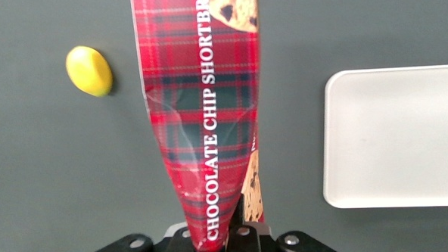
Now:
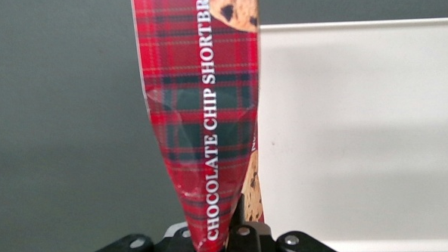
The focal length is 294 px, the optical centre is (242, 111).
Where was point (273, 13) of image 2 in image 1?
[379, 61]
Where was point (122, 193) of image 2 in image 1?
[269, 174]
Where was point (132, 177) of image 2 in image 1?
[277, 164]
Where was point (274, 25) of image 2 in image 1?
[379, 68]
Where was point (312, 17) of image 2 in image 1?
[404, 62]
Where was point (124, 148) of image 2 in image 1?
[274, 146]
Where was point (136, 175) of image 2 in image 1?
[280, 162]
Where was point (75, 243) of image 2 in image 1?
hidden
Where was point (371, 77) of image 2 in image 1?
[439, 98]
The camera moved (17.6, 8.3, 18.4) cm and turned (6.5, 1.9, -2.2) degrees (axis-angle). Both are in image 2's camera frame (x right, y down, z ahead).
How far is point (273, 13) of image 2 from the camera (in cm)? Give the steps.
In image 1: (379, 61)
Lens distortion: small
Without the rotation = (379, 61) rotated by (-6.5, -1.9, 2.2) degrees = (367, 100)
Parallax in x = 367 - 273 = 94 px
Pixels from centre = 367 - 242 = 125 px
Depth = (focal length * move right - pixels from centre * move ahead) / parallax = (294 * 17.6 - 125 * 18.4) / 94 = (5174.4 - 2300) / 94 = 2874.4 / 94 = 30.6 cm
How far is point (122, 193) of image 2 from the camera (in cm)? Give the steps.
In image 1: (269, 174)
Lens distortion: small
Without the rotation = (269, 174) rotated by (-6.5, -1.9, 2.2) degrees = (257, 211)
Parallax in x = 257 - 122 = 135 px
Pixels from centre = 257 - 242 = 15 px
Depth = (focal length * move right - pixels from centre * move ahead) / parallax = (294 * 17.6 - 15 * 18.4) / 135 = (5174.4 - 276) / 135 = 4898.4 / 135 = 36.3 cm
